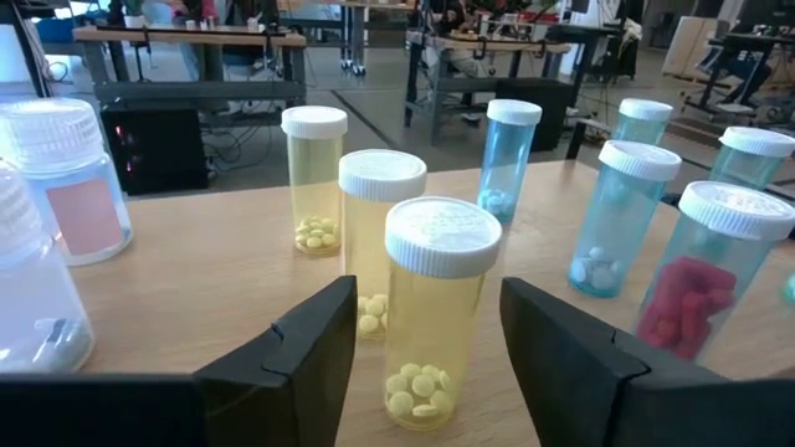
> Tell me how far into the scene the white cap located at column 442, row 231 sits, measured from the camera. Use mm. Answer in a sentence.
The white cap located at column 442, row 231 has a depth from the camera of 89mm.
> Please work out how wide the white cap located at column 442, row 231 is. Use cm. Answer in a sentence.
From the image, the width of the white cap located at column 442, row 231 is estimated at 2.5cm.
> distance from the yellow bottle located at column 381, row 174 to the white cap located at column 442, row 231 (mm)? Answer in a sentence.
The straight-line distance between the yellow bottle located at column 381, row 174 and the white cap located at column 442, row 231 is 34mm.
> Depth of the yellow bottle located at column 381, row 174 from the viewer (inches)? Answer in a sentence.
Measured from the camera, the yellow bottle located at column 381, row 174 is 4.5in away.
